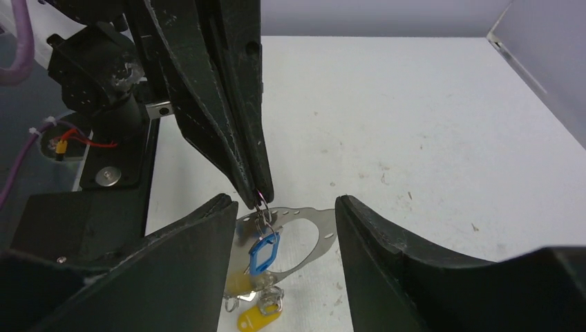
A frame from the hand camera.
Which way, and how far, should the hand shift sideways to be centered on the blue tag? No need to be exact. Tell me briefly.
Answer:
For the blue tag: 10mm to the left.
